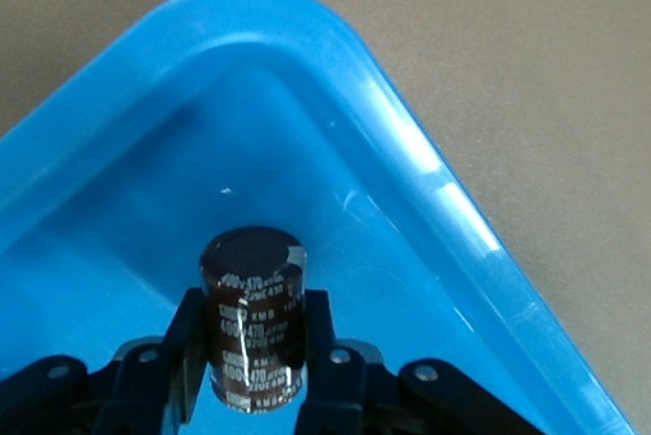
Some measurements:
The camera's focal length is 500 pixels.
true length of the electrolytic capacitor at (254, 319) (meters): 0.05
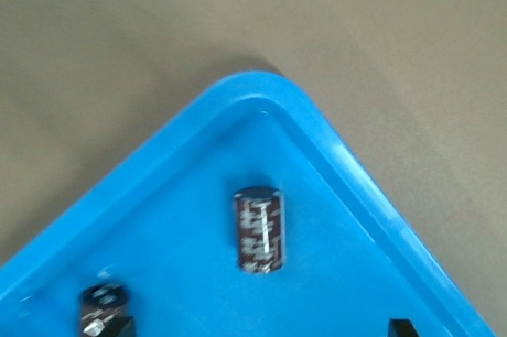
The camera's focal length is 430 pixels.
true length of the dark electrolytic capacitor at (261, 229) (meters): 0.05
